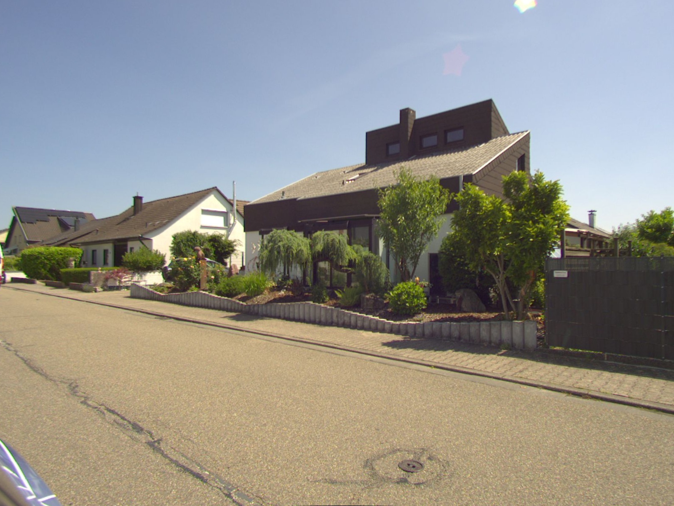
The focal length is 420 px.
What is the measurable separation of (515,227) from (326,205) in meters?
9.58

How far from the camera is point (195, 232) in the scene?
30.5 metres

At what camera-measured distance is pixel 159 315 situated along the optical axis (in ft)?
41.1

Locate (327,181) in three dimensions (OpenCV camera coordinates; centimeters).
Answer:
(-45, -353, 2133)

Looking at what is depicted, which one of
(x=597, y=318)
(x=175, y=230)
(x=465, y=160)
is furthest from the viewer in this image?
(x=175, y=230)

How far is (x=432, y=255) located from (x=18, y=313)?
12.4 meters

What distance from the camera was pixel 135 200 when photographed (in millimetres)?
37109

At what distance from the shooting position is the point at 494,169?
46.1 ft

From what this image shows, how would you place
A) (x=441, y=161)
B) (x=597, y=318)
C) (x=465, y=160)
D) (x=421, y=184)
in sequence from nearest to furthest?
(x=597, y=318) → (x=421, y=184) → (x=465, y=160) → (x=441, y=161)

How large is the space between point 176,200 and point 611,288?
111 ft

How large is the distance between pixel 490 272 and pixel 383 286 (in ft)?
11.7

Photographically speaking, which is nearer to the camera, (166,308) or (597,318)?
(597,318)

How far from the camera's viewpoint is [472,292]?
9686 millimetres

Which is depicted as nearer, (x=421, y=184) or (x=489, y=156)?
(x=421, y=184)

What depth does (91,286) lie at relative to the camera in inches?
844

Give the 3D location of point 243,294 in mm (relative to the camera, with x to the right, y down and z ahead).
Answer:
(-3198, 1373, 14441)

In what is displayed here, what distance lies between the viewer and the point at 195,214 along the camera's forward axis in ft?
100

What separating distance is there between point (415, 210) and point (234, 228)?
24.3 meters

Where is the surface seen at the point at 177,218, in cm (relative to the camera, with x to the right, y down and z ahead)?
(-1107, -234, 2949)

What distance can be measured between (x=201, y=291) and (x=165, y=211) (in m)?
18.1

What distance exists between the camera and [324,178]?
2257 centimetres

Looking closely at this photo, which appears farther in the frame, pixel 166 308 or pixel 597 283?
pixel 166 308

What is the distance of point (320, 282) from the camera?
48.5ft
